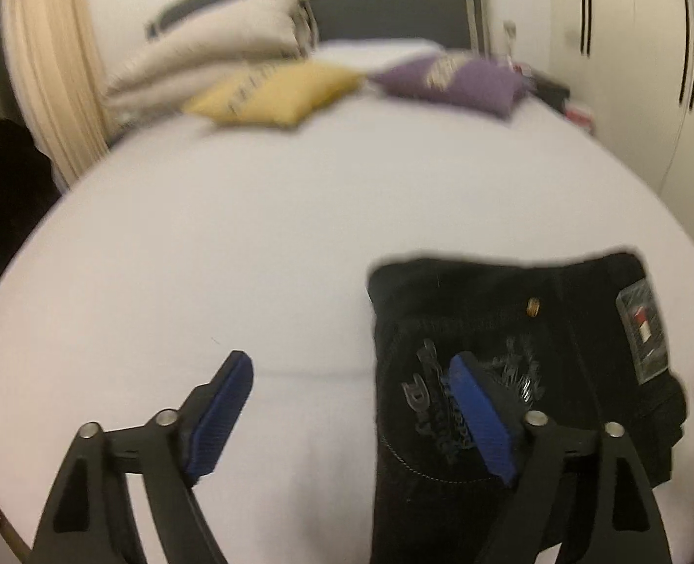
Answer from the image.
How far does the spot at pixel (573, 383) sit from the folded pants at (507, 327)?
6.5 centimetres
Guess how far the folded pants at (507, 327) is from the lens.
18.5 centimetres
What's the depth to the bed at (262, 254)?
29.5 centimetres
Depth estimate for the spot at pixel (325, 284), please.
25.9 centimetres
The spot at pixel (111, 226) vs the spot at pixel (573, 383): is the first one farther from the camera? (Y/N)
Y
Taking the spot at pixel (542, 433) as the reference, how far behind it is the spot at pixel (261, 360) in depth?
15.6 centimetres
